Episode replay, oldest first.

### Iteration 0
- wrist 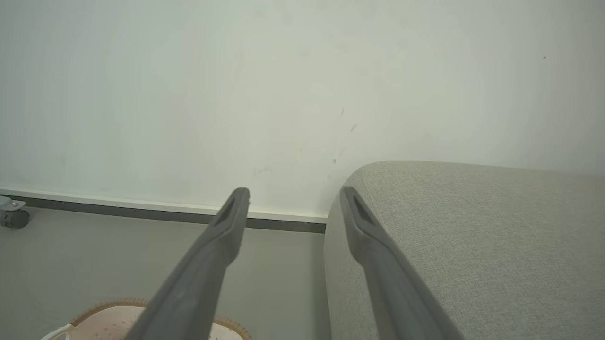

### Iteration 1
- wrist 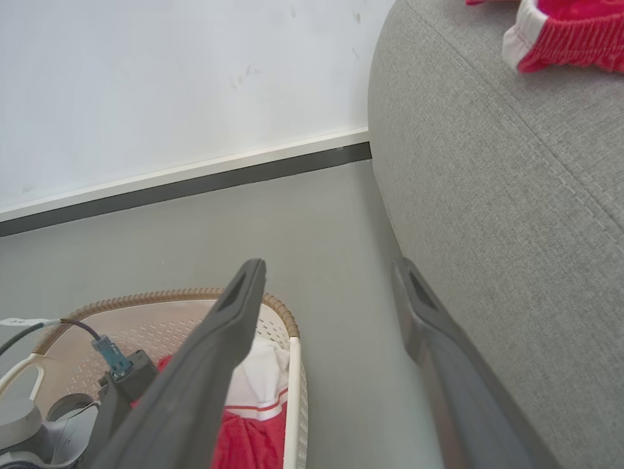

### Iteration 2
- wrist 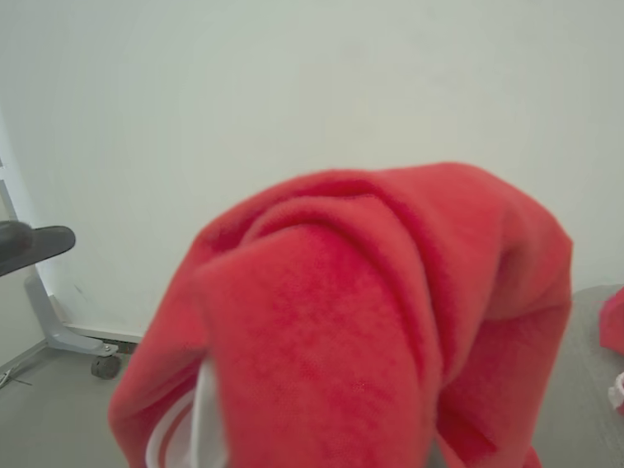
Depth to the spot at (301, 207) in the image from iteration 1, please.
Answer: It's roughly 23.5 inches from the lens.
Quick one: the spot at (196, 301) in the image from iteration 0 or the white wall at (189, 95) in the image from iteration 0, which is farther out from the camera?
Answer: The white wall at (189, 95) in the image from iteration 0, it's more distant.
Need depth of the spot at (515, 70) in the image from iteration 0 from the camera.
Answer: About 18.0 inches from the camera.
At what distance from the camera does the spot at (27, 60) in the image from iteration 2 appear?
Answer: I'd estimate 33.7 inches.
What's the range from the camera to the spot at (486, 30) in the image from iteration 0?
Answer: The depth is 16.7 inches.
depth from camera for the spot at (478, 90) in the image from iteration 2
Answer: Depth: 23.1 inches.
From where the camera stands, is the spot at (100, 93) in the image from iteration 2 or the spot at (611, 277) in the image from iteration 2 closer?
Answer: The spot at (611, 277) in the image from iteration 2.
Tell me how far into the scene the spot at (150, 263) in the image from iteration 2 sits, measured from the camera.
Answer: Estimated at 36.5 inches.
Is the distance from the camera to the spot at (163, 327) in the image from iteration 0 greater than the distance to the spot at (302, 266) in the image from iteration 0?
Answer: No
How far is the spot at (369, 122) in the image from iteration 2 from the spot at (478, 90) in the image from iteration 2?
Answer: I'd say 6.6 inches.
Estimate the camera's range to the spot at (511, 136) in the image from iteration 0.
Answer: I'd estimate 20.7 inches.
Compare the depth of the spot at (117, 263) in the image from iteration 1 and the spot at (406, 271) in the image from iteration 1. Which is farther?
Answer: The spot at (117, 263) in the image from iteration 1 is the farther one.
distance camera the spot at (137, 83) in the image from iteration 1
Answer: 20.3 inches.
